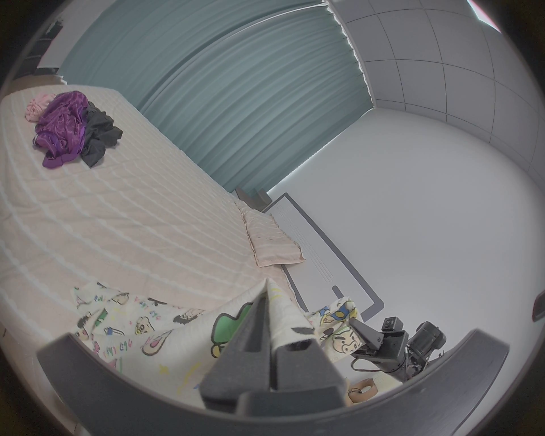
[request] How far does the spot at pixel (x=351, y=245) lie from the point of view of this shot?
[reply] 96.6 centimetres.
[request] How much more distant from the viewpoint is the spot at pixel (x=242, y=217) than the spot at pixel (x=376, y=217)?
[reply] 28.1 centimetres.
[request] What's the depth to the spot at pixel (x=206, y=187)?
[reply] 103.9 centimetres.
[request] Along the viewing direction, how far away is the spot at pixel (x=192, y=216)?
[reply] 65.0 centimetres.
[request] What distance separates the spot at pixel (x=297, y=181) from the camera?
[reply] 174.7 centimetres.
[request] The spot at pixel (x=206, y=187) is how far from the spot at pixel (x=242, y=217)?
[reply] 38.6 centimetres.
